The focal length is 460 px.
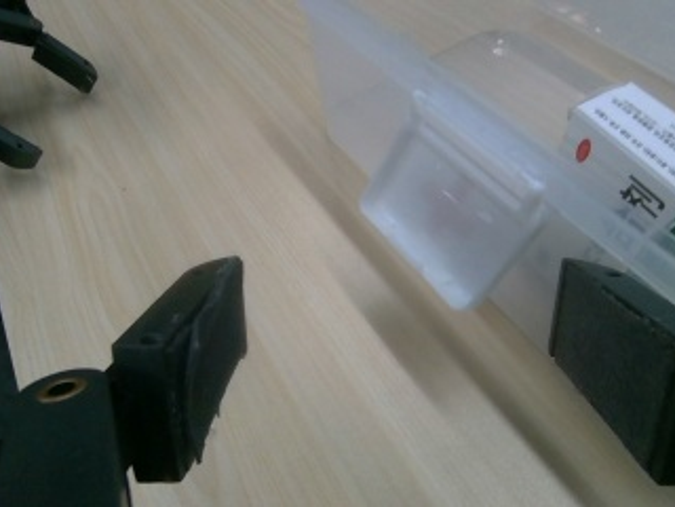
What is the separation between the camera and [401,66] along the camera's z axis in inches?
7.05

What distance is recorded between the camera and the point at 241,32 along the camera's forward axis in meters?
0.376

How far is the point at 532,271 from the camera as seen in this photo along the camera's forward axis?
18.8 cm

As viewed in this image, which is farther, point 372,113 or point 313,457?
point 372,113

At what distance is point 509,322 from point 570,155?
0.087 meters

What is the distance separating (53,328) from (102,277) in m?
0.035

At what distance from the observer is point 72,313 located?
9.83 inches

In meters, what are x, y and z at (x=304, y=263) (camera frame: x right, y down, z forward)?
(-0.018, 0.005, 0.251)

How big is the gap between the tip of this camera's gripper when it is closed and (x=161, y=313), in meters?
0.055

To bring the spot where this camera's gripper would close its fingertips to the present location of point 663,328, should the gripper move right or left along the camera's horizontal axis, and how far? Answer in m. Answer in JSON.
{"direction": "right", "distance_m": 0.037}

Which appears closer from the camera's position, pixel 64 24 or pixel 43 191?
pixel 43 191

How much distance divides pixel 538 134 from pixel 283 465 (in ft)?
0.792

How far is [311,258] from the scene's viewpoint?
253 millimetres

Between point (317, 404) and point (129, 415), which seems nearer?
point (129, 415)

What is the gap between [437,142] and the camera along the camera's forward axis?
0.168 meters

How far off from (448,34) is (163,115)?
0.221m

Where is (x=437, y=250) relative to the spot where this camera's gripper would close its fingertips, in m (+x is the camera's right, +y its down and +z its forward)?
(0.026, -0.008, 0.065)

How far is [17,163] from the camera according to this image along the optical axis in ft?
0.953

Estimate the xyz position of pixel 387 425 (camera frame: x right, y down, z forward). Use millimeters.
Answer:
(22, 76, 201)

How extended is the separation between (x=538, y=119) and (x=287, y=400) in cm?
23.2

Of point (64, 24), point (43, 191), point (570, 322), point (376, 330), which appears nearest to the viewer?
point (570, 322)

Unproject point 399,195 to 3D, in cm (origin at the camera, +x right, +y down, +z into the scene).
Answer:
(2.6, -2.4, 19.0)

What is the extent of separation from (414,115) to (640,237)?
0.288 feet

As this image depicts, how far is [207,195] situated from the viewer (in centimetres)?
28.5

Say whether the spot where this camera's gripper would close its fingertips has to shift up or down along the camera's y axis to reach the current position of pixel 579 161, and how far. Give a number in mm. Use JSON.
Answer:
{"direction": "up", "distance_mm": 41}

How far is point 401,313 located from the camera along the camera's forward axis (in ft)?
0.753

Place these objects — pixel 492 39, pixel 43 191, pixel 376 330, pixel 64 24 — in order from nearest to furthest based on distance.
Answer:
pixel 376 330
pixel 43 191
pixel 492 39
pixel 64 24
